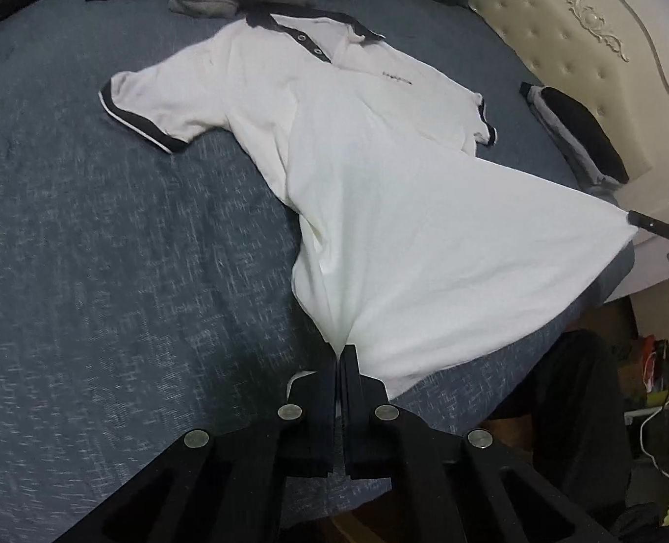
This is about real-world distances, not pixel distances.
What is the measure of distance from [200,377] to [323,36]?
494mm

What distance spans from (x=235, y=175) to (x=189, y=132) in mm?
71

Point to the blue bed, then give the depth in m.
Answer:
(89,256), 0.197 m

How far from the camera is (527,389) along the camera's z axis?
1.331 ft

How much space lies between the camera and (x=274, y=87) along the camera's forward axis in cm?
30.4

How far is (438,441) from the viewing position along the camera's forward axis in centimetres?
7.6

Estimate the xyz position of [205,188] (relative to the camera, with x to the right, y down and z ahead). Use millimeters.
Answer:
(-121, -78, 259)

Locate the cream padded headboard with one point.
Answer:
(579, 36)

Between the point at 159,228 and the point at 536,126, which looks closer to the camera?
the point at 159,228

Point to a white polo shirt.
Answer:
(383,211)

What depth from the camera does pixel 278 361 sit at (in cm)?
23.7

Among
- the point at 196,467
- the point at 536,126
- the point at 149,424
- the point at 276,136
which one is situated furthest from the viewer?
the point at 536,126

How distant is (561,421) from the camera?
33.4cm

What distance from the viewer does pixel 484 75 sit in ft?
1.958

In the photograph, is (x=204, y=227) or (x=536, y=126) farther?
(x=536, y=126)

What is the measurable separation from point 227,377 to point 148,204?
16.7 cm

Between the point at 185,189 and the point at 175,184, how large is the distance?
1.2 cm

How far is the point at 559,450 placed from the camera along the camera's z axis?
0.307 m

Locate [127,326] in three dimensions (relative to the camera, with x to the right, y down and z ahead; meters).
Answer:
(-0.165, 0.044, 0.197)

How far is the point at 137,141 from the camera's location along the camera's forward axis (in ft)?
0.785
